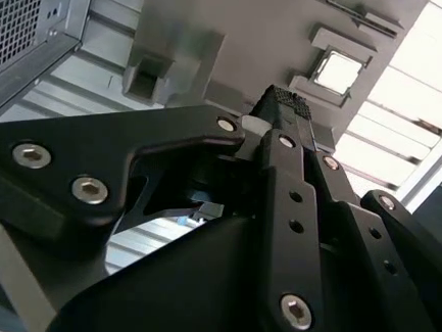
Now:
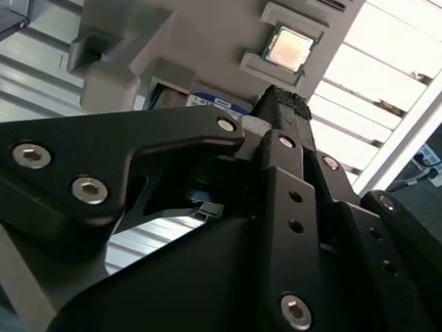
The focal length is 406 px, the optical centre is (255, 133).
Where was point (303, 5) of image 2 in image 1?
[354, 31]
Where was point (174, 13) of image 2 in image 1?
[225, 37]
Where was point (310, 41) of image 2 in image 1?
[359, 65]
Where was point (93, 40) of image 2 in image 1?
[146, 63]
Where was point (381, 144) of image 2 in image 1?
[418, 161]
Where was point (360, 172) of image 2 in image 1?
[397, 187]
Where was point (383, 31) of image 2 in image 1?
[427, 54]
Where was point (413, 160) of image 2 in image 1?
hidden
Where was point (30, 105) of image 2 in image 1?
hidden
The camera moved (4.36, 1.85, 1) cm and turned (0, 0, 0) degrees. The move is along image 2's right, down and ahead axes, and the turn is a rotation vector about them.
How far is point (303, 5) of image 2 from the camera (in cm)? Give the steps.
Same point in image 1: (354, 31)
Lens distortion: small
With the camera's turn undone = (354, 31) rotated by (0, 0, 0) degrees = (354, 31)
Disparity in x = 354 − 303 = 51 px
Pixels from centre = 354 − 255 = 99 px
Depth = (focal length × move right − pixels from centre × move ahead) ÷ disparity = (406 × 4.36 − 99 × 1) ÷ 51 = (1770.16 − 99) ÷ 51 = 1671.16 ÷ 51 = 32.8 cm
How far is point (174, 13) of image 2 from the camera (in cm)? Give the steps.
Same point in image 1: (225, 37)
Lens distortion: small
With the camera's turn undone = (225, 37) rotated by (0, 0, 0) degrees = (225, 37)
Disparity in x = 225 − 174 = 51 px
Pixels from centre = 225 − 255 = -30 px
Depth = (focal length × move right − pixels from centre × move ahead) ÷ disparity = (406 × 4.36 − (-30) × 1) ÷ 51 = (1770.16 − (-30)) ÷ 51 = 1800.16 ÷ 51 = 35.3 cm
